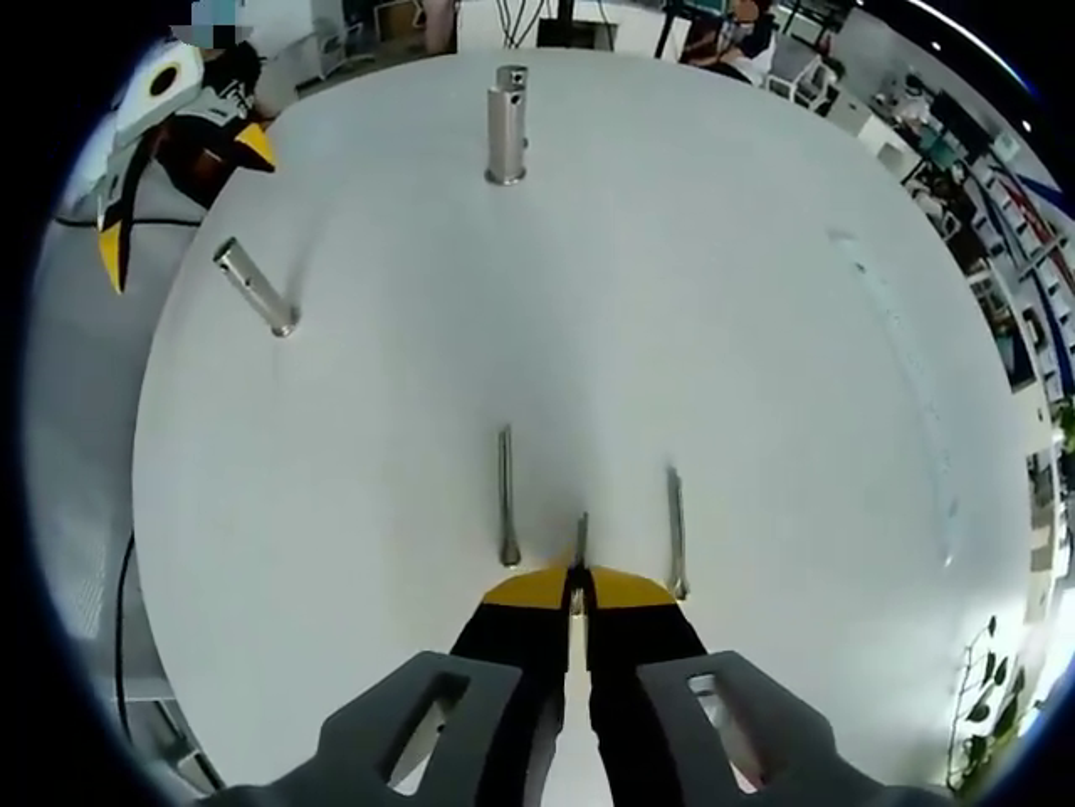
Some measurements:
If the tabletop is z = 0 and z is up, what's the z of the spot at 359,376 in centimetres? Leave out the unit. 0.0
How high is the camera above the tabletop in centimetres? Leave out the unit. 13.4
